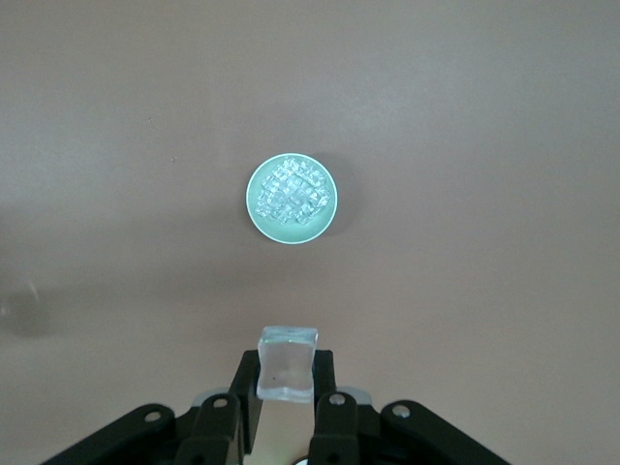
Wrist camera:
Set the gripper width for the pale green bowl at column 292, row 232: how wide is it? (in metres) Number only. 0.135
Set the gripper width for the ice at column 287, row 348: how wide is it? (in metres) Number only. 0.021
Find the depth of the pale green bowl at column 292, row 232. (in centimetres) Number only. 57.7
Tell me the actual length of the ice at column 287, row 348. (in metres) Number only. 0.031
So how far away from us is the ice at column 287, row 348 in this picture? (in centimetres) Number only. 15.4
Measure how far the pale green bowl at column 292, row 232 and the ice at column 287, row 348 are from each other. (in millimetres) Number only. 426
